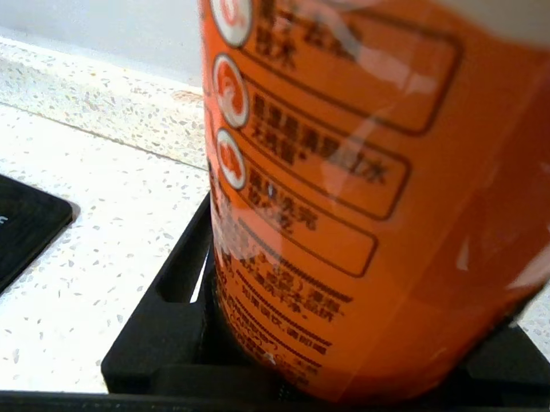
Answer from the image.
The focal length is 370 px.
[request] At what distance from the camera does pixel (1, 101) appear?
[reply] I'd say 23.7 centimeters.
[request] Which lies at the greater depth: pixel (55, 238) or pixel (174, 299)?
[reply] That's pixel (55, 238).
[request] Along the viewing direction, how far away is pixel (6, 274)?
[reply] Looks like 15.3 centimeters.
